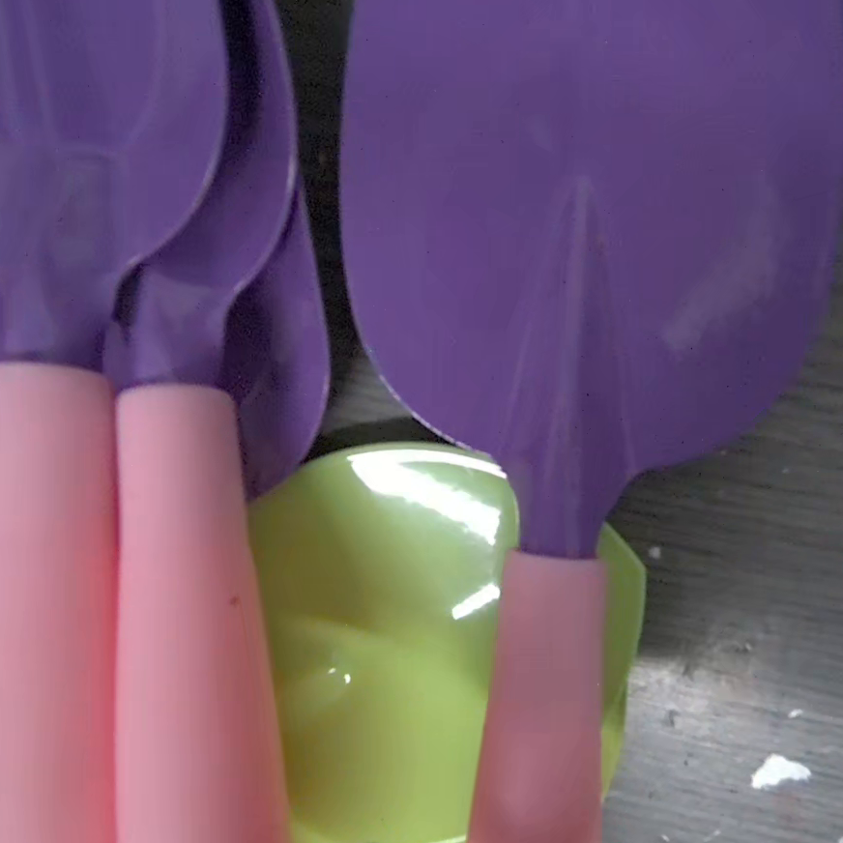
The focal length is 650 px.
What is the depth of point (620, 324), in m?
0.096
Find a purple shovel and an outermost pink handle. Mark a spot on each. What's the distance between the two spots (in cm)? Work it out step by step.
Purple shovel: at (592, 187), depth ≈ 9.2 cm
Outermost pink handle: at (534, 835), depth ≈ 9.2 cm
Gap in the image plane ≈ 8.6 cm
Depth gap = 9.2 - 9.2 = 0.0 cm
Straight-line distance = √(gap in the image plane² + depth gap²) = √(8.6² + 0.0²) = 8.6 cm
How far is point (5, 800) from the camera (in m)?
0.091
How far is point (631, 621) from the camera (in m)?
0.117
